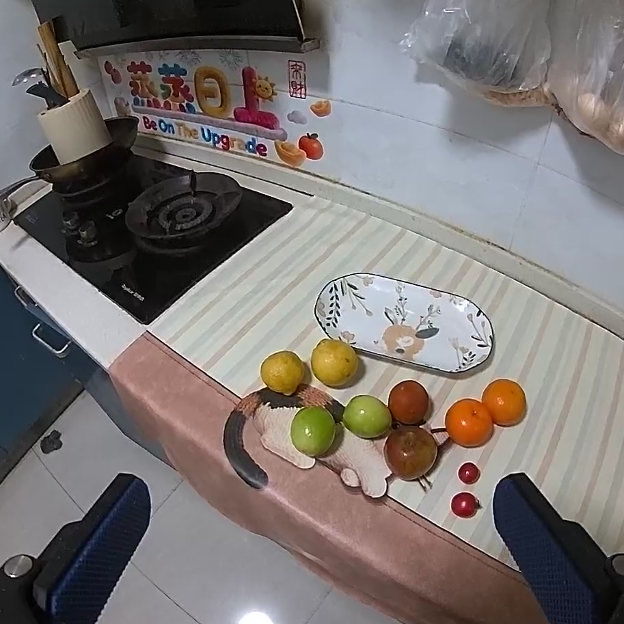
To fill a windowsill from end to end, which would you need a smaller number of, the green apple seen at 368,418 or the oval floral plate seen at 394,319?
The oval floral plate.
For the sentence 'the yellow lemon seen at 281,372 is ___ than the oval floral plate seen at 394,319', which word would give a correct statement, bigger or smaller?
Smaller.
